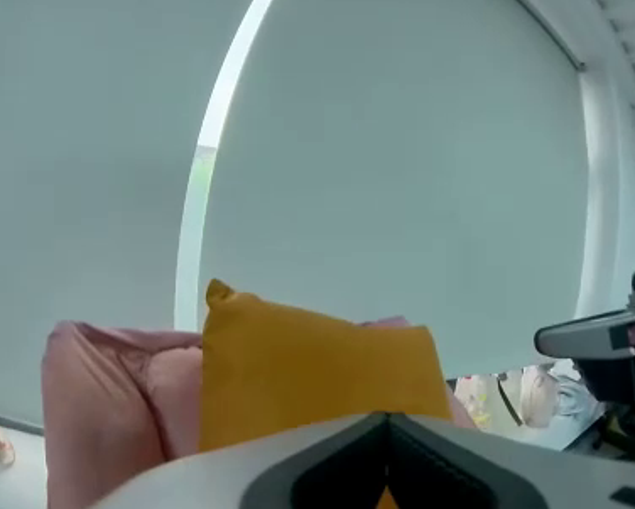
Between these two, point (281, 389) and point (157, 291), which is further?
point (157, 291)

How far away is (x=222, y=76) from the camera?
560 millimetres

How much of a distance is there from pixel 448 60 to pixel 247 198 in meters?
0.806

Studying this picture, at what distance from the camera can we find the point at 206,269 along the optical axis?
577 mm

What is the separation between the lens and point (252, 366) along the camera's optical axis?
0.276 metres

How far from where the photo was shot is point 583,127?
93.5cm

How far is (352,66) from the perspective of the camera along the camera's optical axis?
0.636 metres

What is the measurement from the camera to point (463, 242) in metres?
0.732

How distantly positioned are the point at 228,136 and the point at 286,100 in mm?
162

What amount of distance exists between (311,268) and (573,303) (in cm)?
138.9

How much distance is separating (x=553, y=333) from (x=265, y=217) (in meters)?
0.574

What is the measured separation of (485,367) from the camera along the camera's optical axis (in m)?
0.767

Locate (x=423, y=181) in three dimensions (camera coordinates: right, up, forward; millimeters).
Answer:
(297, 220, 693)

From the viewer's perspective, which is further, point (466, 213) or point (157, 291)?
point (466, 213)

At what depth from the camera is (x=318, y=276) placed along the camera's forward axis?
63.6 cm

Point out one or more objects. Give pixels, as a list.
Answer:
- pale window blind (397, 112)

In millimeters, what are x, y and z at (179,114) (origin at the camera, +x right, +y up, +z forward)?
(-317, 315, 541)
